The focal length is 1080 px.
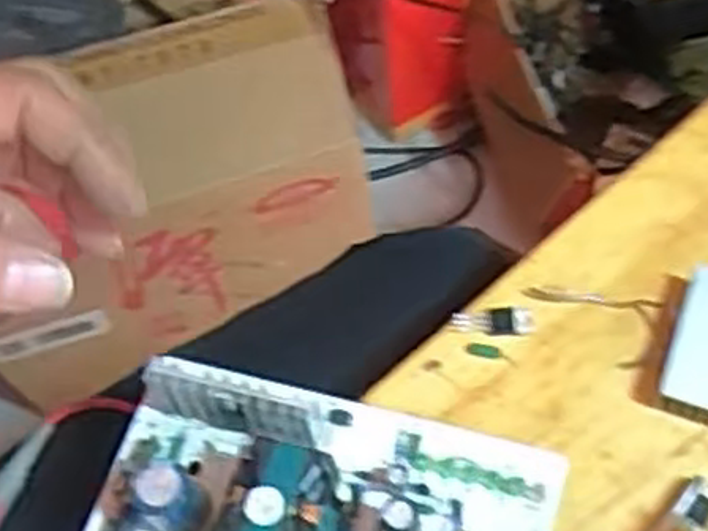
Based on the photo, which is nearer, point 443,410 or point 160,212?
point 443,410

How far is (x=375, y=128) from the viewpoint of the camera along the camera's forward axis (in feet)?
3.526

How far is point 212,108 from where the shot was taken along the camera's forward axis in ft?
2.347

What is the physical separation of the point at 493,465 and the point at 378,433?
0.041 metres

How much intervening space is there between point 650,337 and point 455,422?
77mm

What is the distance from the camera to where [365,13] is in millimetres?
1100

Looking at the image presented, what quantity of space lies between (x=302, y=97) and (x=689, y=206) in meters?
0.367

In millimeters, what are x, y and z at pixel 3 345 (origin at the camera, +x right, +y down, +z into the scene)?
(-258, 59, 843)

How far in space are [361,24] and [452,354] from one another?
0.779m

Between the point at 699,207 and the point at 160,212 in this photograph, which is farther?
the point at 160,212

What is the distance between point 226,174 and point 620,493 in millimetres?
445

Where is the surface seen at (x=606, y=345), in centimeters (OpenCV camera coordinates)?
(9.2, 2.9, 38.5)

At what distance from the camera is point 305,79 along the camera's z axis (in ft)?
2.362

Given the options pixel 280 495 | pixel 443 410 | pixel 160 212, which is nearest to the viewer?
pixel 280 495

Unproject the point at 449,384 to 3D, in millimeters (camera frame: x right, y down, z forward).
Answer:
(35, 43, 386)

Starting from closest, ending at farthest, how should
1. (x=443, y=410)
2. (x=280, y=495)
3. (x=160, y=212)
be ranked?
(x=280, y=495) < (x=443, y=410) < (x=160, y=212)

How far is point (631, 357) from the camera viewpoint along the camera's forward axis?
15.03 inches

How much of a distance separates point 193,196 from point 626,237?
0.407 meters

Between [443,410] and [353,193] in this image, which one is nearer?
[443,410]

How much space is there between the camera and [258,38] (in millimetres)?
694

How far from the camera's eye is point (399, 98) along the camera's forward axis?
1064mm

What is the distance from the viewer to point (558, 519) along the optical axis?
358 mm

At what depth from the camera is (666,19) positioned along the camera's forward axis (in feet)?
3.284
